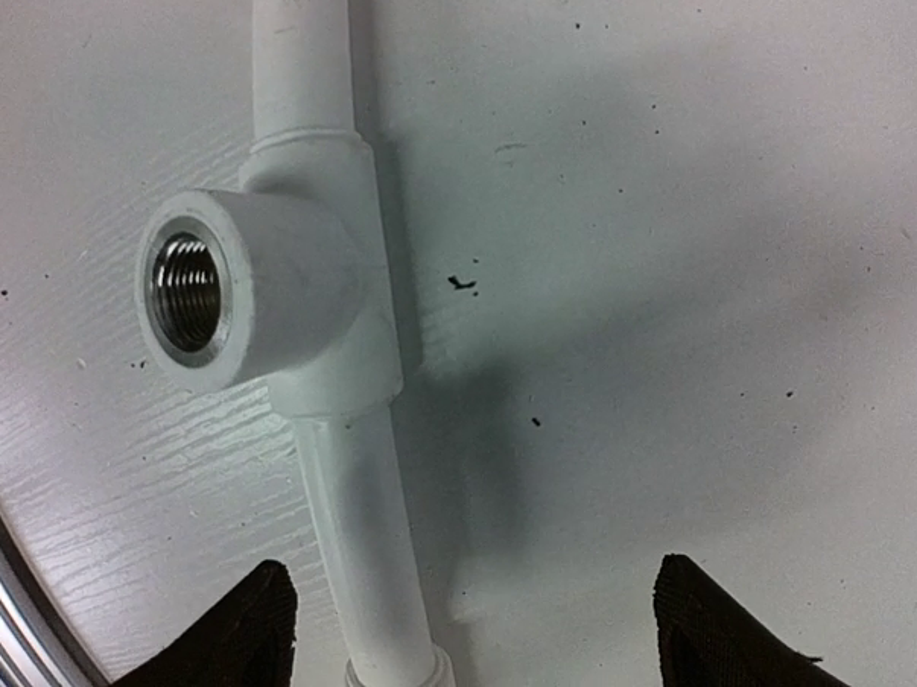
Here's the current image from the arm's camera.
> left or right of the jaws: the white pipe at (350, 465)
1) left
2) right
1
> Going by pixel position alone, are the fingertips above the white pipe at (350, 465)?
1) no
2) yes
1
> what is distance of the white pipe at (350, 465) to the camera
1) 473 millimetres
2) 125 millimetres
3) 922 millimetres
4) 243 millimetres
2
